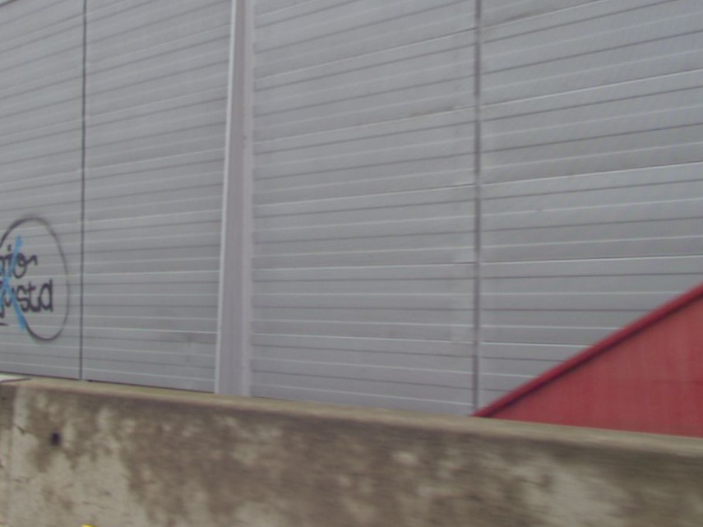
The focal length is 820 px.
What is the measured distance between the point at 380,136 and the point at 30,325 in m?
4.26

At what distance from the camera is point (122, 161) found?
7341mm

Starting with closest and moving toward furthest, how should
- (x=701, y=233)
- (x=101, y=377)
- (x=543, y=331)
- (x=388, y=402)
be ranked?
(x=701, y=233)
(x=543, y=331)
(x=388, y=402)
(x=101, y=377)

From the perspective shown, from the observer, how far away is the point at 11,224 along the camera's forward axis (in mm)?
8239

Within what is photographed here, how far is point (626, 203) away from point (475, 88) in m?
1.19

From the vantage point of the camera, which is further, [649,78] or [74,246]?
[74,246]

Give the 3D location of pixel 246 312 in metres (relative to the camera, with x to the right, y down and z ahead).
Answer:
(-0.85, 0.39, 6.55)

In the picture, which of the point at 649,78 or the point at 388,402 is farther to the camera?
the point at 388,402

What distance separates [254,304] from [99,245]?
6.26 ft

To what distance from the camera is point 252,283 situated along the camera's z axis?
21.3 ft

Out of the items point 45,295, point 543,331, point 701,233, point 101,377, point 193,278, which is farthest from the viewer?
point 45,295

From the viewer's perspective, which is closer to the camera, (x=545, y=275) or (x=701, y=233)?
(x=701, y=233)

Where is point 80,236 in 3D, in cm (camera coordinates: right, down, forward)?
(-261, -26, 764)

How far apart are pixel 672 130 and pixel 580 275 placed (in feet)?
3.03

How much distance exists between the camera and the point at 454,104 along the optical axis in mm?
5674

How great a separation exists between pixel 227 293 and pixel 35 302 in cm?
247

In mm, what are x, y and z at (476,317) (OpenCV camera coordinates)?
(781, 345, 5499)

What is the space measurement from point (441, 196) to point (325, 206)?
932mm

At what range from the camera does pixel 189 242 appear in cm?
685

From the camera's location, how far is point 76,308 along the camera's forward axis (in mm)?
7606

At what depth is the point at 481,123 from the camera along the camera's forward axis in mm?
5581

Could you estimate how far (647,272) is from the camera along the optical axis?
498 centimetres

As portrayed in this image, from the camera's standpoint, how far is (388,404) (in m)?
5.75
